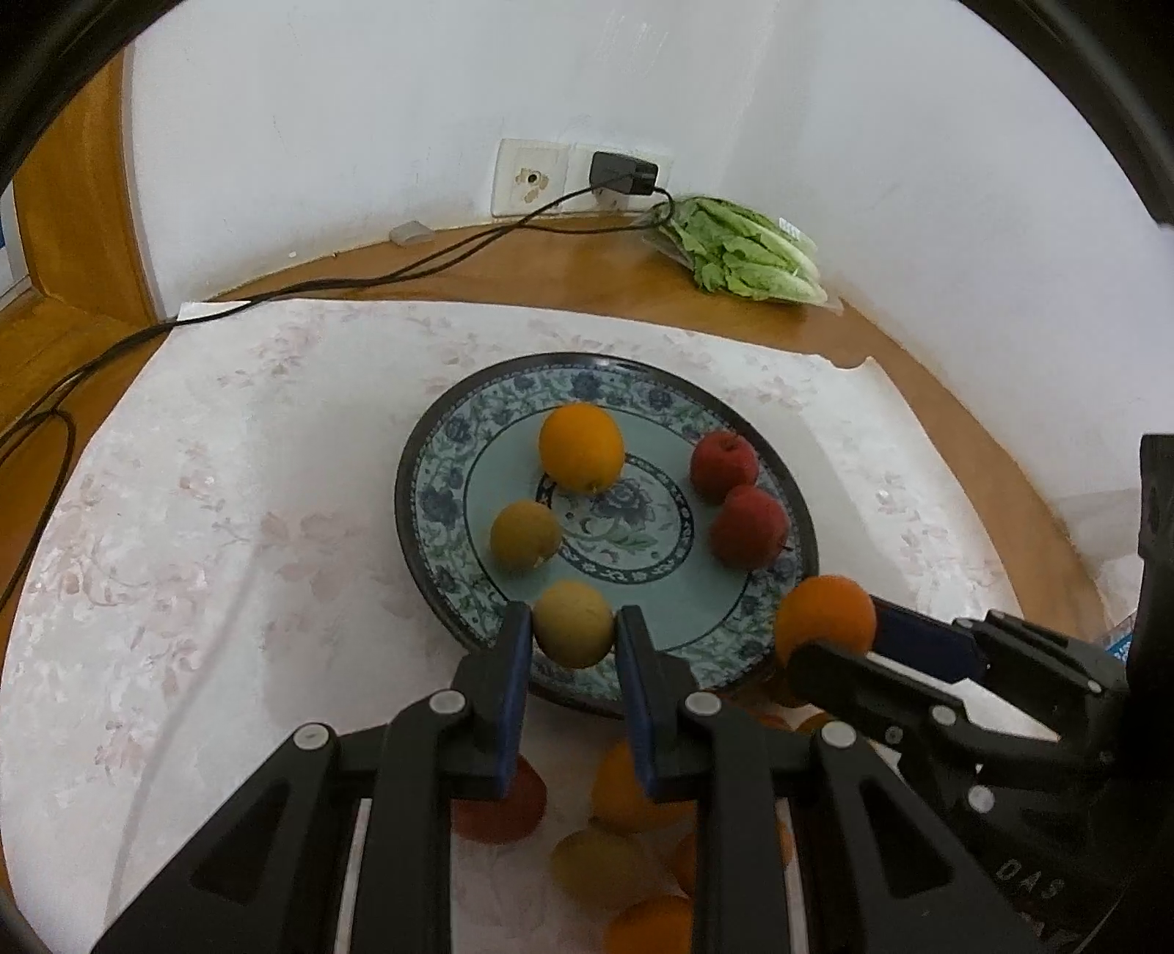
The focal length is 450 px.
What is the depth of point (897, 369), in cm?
41.1
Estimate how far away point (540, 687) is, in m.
0.120
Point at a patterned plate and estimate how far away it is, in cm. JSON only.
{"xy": [434, 470], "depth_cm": 17.0}
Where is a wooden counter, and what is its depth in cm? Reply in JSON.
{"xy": [558, 272], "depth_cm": 34.0}
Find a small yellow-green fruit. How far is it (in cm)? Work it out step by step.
Pixel: (525, 536)
Opposite edges: (489, 549), (558, 522)
Size in the image = √((558 - 489)² + (549 - 522)²) = 74 px
True size ≈ 2.5 cm
Depth = focal length · true size / size in the image = 450 · 2.5 / 74 = 15.2 cm
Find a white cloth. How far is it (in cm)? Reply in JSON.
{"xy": [221, 514], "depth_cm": 14.8}
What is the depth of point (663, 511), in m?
0.190
